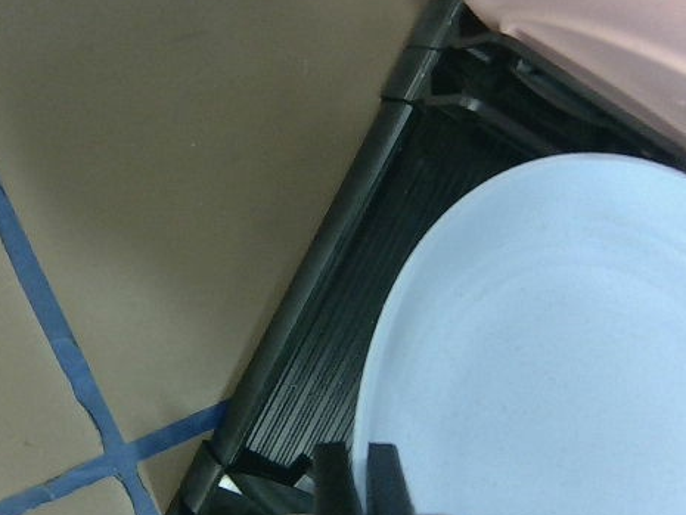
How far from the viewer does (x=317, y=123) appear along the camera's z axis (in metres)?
0.29

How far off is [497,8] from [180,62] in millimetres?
124

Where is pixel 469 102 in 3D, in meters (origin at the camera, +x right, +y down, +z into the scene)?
(0.048, -0.058, 0.260)

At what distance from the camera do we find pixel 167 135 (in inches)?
10.74

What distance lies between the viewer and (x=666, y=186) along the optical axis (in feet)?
0.61

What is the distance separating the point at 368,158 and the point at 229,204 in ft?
0.20

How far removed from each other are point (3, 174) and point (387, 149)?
0.499 ft

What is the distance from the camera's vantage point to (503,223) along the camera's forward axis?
184 mm

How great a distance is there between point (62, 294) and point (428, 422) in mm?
165

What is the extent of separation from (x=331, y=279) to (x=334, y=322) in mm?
18

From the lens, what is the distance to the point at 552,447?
0.632 feet

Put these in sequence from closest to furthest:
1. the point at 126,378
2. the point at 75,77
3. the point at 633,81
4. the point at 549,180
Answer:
the point at 549,180 → the point at 633,81 → the point at 75,77 → the point at 126,378

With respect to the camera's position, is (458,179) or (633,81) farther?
(458,179)

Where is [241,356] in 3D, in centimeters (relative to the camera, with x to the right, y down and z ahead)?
(-4.4, 4.3, 29.4)

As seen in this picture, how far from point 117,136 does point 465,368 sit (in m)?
0.17

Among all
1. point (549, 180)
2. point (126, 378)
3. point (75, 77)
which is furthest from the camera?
point (126, 378)

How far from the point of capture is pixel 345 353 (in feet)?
0.94

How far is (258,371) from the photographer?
11.13 inches

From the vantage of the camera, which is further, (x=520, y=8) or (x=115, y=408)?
(x=115, y=408)

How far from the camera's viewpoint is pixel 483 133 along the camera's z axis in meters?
0.28

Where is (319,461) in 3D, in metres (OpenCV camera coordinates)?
(-0.005, 0.044, 0.150)

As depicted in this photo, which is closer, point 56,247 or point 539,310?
point 539,310

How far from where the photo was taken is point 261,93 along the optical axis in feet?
0.92
